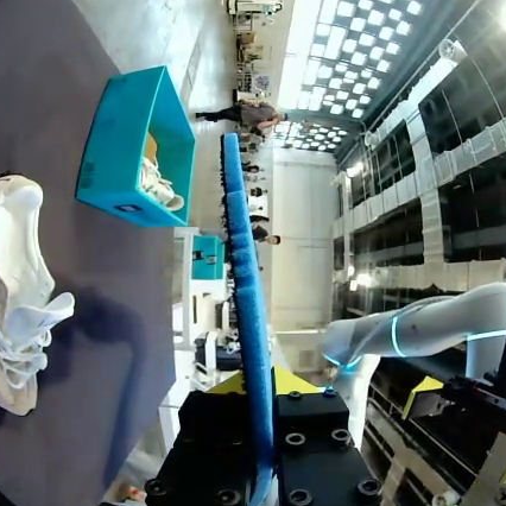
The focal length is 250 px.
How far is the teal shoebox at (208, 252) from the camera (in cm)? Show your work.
Actual size ≈ 27.4 cm
Edge pixels: (208, 236), (208, 279)
Apparent size = 279 - 236 = 43 px
Depth = focal length × actual size / apparent size = 250 × 27.4 / 43 = 159.3 cm
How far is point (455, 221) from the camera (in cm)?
493.6
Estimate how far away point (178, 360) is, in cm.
300.9
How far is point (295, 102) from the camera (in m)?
7.49
